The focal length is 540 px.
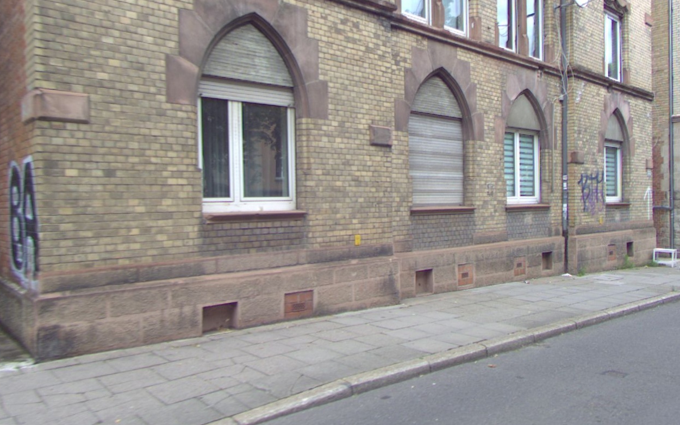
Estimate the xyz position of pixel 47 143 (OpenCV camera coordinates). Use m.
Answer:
(-2.95, -0.67, 5.29)

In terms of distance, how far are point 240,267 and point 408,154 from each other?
154 inches

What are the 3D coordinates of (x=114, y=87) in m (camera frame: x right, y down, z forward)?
(-2.45, -1.30, 5.73)

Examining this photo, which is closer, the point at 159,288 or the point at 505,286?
the point at 159,288

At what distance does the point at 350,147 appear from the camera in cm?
817

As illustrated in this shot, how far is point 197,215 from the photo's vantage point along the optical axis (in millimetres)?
6397

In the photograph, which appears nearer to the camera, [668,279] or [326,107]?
[326,107]

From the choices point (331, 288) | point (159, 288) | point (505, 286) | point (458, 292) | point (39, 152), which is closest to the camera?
point (39, 152)

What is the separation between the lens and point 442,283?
9953mm

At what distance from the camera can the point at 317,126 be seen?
7700 millimetres

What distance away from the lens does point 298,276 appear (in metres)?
7.35

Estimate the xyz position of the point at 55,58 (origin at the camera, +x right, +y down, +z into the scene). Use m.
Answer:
(-2.90, -1.50, 5.35)

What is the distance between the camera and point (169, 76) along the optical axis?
617 cm

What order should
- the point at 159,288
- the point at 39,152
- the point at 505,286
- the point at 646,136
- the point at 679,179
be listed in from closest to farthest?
the point at 39,152, the point at 159,288, the point at 505,286, the point at 646,136, the point at 679,179

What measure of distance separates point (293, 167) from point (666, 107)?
16.8m

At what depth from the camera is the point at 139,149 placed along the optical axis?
235 inches

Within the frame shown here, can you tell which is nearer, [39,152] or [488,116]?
[39,152]

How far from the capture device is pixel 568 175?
13.2 metres

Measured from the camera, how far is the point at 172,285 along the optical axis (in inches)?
241

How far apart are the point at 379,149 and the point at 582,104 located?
7.23m

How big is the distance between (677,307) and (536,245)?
3.20m

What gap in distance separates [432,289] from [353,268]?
240cm

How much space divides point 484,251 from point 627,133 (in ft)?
24.6
